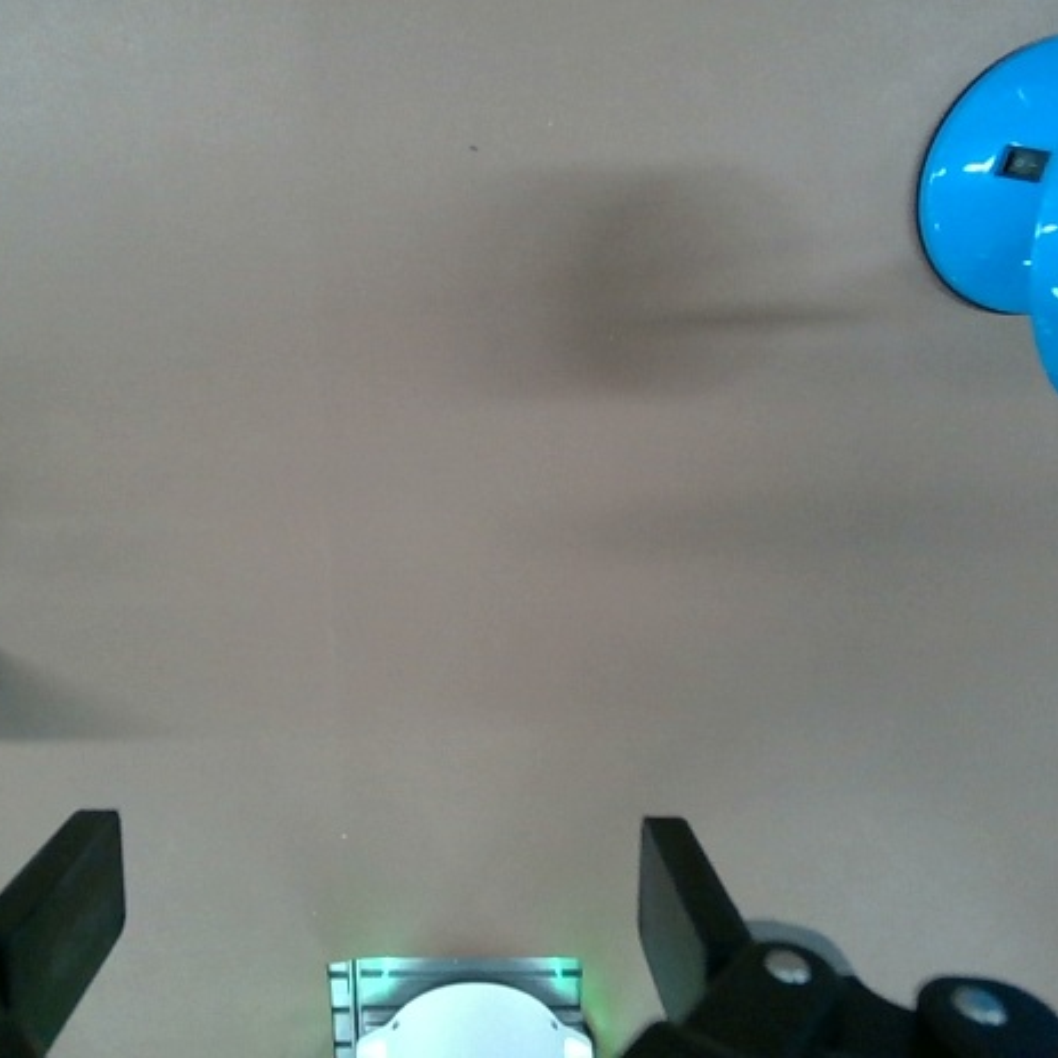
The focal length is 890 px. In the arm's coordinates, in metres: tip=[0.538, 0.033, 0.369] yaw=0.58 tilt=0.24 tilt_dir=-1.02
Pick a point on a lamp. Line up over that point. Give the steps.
Lamp: at (1047, 263)
Where the gripper would land: (424, 392)
Error right in the picture ≈ 0.191 m
Error up in the picture ≈ 0.090 m
Picture right, in the arm's axes = (cos(yaw), sin(yaw)) = (cos(0.58), sin(0.58)) = (0.836, 0.548)
Picture up, in the arm's axes = (-sin(yaw), cos(yaw)) = (-0.548, 0.836)
Move = error right × picture right + error up × picture up = 0.191 × (0.836, 0.548) + 0.090 × (-0.548, 0.836) = (0.110, 0.180) m
New position = tip + move = (0.538, 0.033) + (0.110, 0.180) = (0.648, 0.213) m
Distance to move = √(0.110² + 0.180²) = 0.211 m
Lined up to begin with (within 0.02 m)? 0.211 ≥ 0.02, so no
